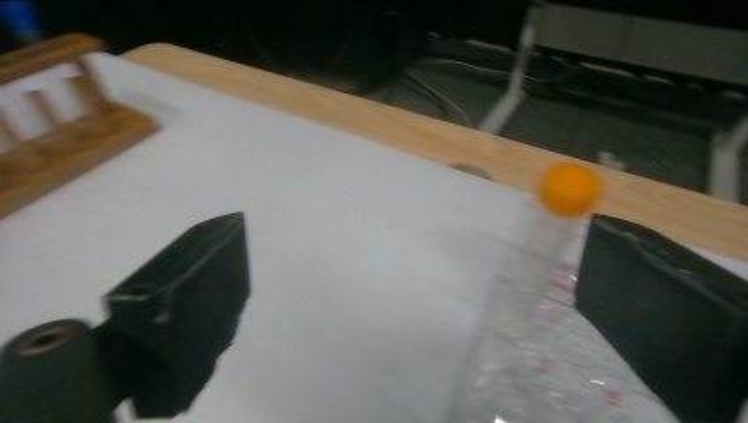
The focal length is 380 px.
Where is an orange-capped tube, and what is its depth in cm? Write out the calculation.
Position in the image: (570, 187)
Opposite edges: (561, 216), (578, 164)
Size in pixels = sqrt((578 - 561)^2 + (216 - 164)^2) = 55 px
Actual size: about 2.1 cm
Depth = focal length * actual size / size in pixels = 380 * 2.1 / 55 = 14.5 cm
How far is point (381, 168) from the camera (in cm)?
33.9
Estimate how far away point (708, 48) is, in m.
1.214
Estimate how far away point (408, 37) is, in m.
1.674
